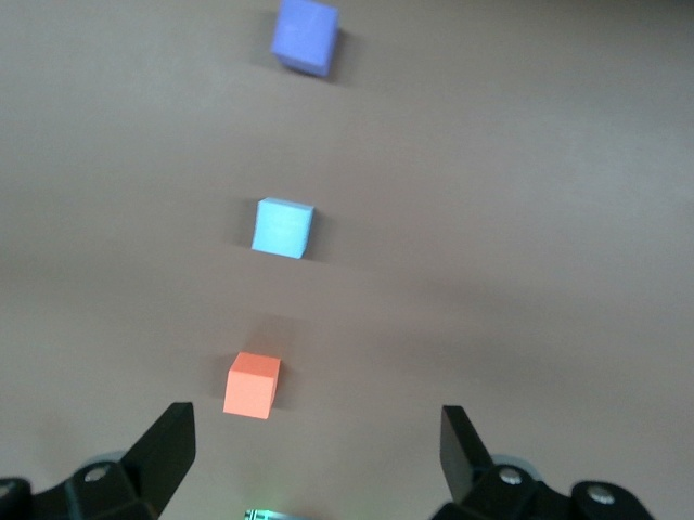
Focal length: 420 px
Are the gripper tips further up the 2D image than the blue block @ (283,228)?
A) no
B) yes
A)
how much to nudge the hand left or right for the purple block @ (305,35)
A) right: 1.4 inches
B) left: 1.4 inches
B)
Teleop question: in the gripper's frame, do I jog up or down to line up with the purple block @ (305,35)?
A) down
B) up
B)
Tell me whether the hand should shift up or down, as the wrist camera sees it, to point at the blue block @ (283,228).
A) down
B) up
B)
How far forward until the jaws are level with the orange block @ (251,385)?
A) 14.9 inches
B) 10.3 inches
A)
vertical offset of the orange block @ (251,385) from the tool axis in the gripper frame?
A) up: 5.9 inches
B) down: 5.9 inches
B)
